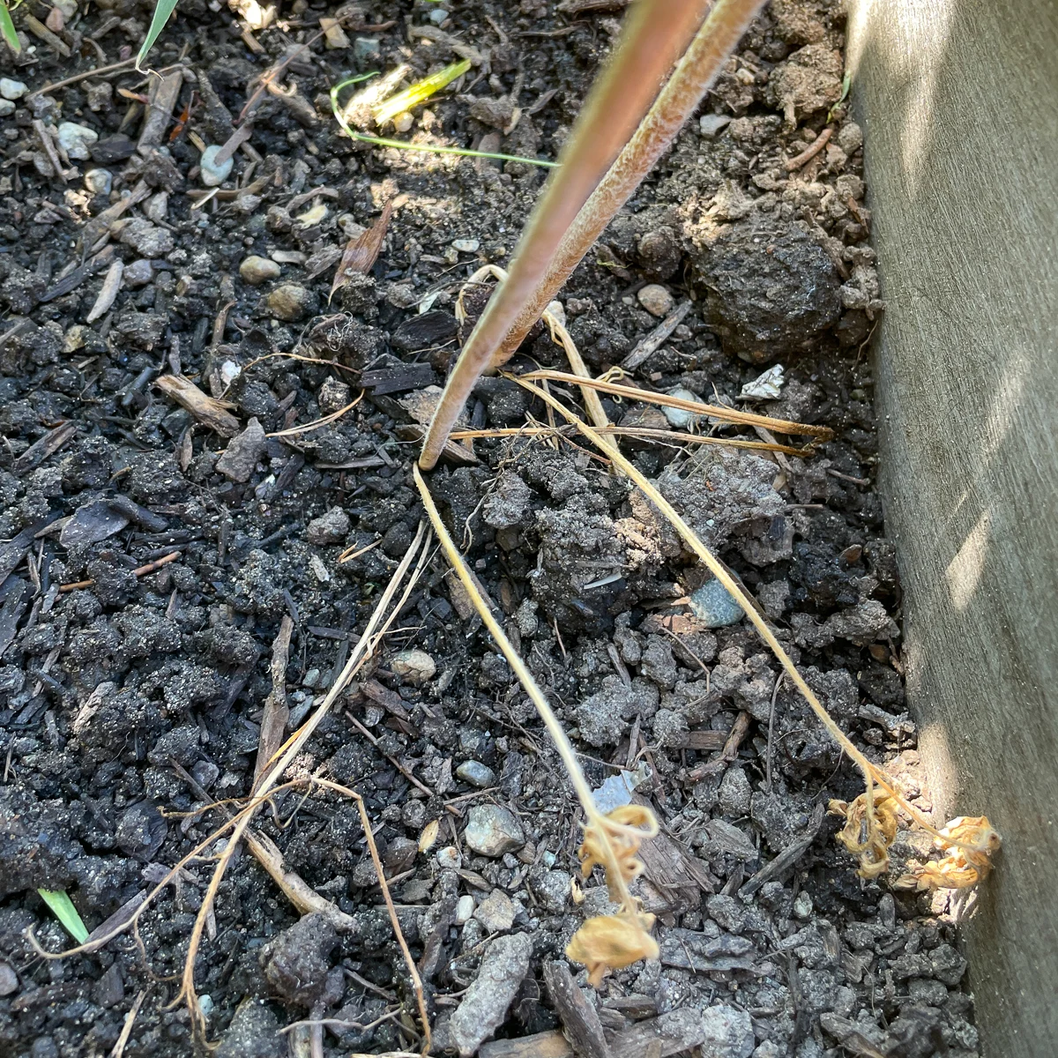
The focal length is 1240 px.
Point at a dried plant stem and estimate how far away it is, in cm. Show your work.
Position in the image: (289, 756)
Edge pixels: (175, 1001), (424, 527)
Apparent size = √((424 − 175)² + (1001 − 527)²) = 535 px
Actual size ≈ 12.4 cm
Depth = focal length × actual size ÷ apparent size = 1240 × 12.4 ÷ 535 = 28.7 cm
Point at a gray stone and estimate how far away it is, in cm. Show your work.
Position in the image: (243, 453)
Edge pixels: (227, 477), (260, 424)
Apparent size = √((260 − 227)² + (477 − 424)²) = 62 px
Actual size ≈ 1.6 cm
Depth = focal length × actual size ÷ apparent size = 1240 × 1.6 ÷ 62 = 32.0 cm
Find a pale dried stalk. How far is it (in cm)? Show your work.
Position in the image: (753, 618)
Edge pixels: (515, 376), (972, 850)
Apparent size = √((972 − 515)² + (850 − 376)²) = 658 px
Actual size ≈ 15.3 cm
Depth = focal length × actual size ÷ apparent size = 1240 × 15.3 ÷ 658 = 28.8 cm
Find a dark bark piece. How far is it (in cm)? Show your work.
Position in the image: (398, 379)
Edge pixels: (361, 383), (434, 375)
Apparent size = √((434 − 361)² + (383 − 375)²) = 73 px
Actual size ≈ 2.0 cm
Depth = focal length × actual size ÷ apparent size = 1240 × 2.0 ÷ 73 = 34.0 cm
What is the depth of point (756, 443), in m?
0.331
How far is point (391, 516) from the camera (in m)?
0.316
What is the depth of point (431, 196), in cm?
36.1
